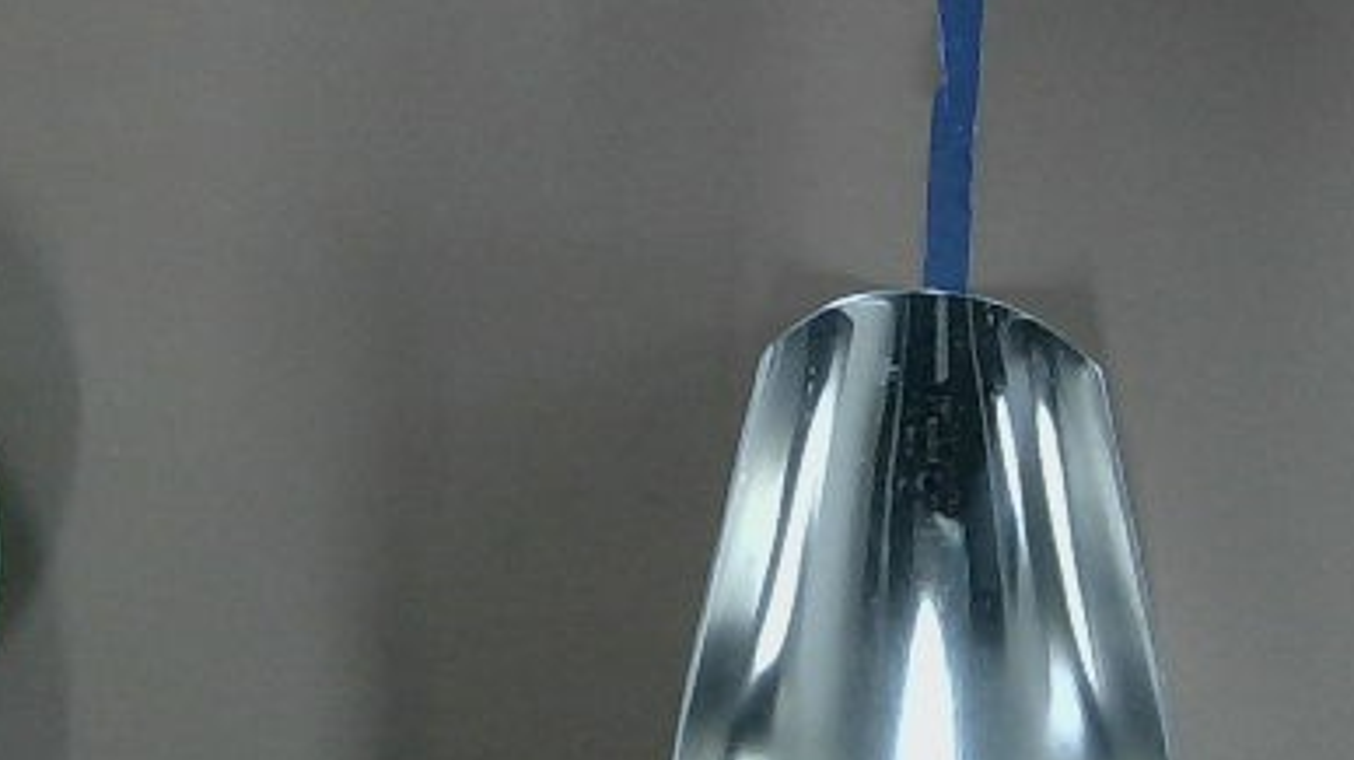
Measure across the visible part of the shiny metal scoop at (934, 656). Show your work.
Real size ≈ 9.4 cm
Edges: (694, 656), (1156, 656)
Apparent size = 1156 - 694 = 462 px
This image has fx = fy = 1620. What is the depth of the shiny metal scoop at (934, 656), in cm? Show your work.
Depth = focal length · real size / apparent size = 1620 · 9.4 / 462 = 33.0 cm
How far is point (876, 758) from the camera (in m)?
0.323
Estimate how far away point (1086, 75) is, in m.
0.354
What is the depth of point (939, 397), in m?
0.339
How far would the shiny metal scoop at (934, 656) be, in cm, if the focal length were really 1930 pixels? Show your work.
Depth = focal length · real size / apparent size = 1930 · 9.4 / 462 = 39.3 cm
